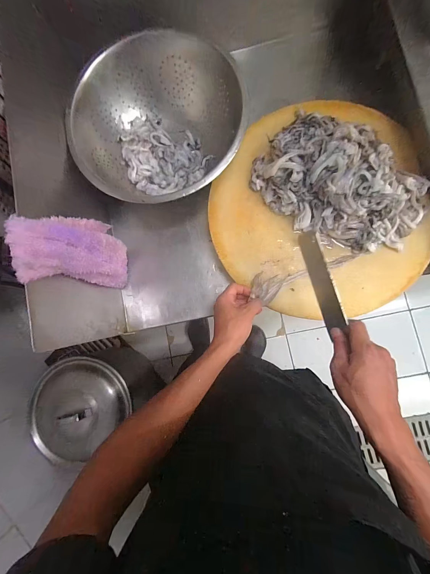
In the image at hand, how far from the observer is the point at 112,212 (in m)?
0.57

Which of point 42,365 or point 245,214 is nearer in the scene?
point 245,214

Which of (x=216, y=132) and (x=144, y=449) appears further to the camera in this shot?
(x=216, y=132)

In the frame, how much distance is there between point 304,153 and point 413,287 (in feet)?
4.70

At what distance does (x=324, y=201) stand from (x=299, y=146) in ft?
0.36

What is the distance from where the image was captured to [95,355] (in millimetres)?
1200

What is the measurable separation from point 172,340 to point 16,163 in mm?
1033

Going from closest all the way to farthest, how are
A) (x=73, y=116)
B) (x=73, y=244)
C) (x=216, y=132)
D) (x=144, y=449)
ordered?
(x=144, y=449), (x=73, y=244), (x=73, y=116), (x=216, y=132)

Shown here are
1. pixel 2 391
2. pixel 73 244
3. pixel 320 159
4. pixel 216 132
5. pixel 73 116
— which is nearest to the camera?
pixel 73 244

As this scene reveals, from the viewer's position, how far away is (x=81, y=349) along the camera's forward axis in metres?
1.19

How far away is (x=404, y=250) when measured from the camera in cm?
45.5

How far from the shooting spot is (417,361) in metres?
1.22

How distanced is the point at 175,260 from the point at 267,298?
0.744 ft

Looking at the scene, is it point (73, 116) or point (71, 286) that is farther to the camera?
point (73, 116)

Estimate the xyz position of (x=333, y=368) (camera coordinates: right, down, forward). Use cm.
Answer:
(16.1, 11.1, 33.6)

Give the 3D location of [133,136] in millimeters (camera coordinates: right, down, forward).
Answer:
(-179, -329, 541)

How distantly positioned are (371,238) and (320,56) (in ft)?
1.59

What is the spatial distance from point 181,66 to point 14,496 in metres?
1.41

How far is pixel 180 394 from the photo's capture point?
1.128 feet

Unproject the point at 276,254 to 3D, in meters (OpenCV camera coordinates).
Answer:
(0.122, -0.065, 0.490)

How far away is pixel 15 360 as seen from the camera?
1146 millimetres

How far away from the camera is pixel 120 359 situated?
1249 mm

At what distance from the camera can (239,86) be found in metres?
0.44
